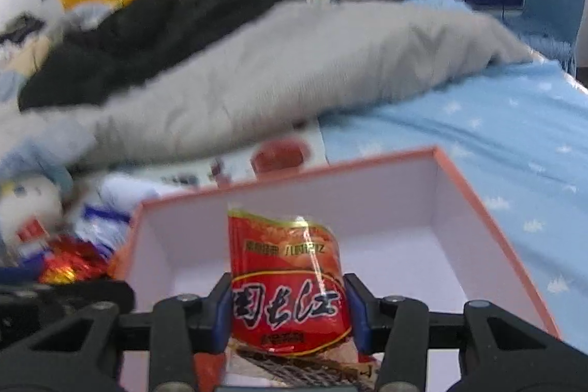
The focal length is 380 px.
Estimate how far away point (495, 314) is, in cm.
7.9
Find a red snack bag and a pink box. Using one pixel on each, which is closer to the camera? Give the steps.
Red snack bag: pixel (288, 289), depth ≈ 12.2 cm
Pink box: pixel (412, 228), depth ≈ 46.1 cm
Compare the depths: 12.2 < 46.1
Closer to the camera: red snack bag
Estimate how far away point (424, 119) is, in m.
0.626
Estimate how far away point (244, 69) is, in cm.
70.0
